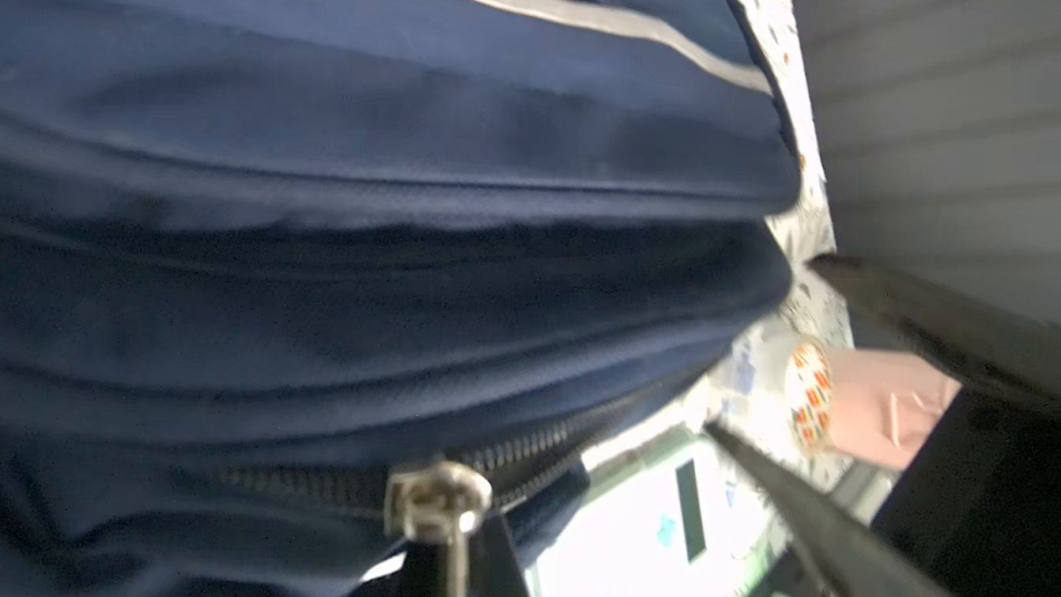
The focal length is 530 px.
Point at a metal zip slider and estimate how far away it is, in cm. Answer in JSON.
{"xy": [441, 495], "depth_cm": 8.0}
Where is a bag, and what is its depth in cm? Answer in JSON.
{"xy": [267, 67], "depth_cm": 8.3}
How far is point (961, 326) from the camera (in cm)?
10.4
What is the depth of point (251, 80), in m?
0.08
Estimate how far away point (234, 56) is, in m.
0.08
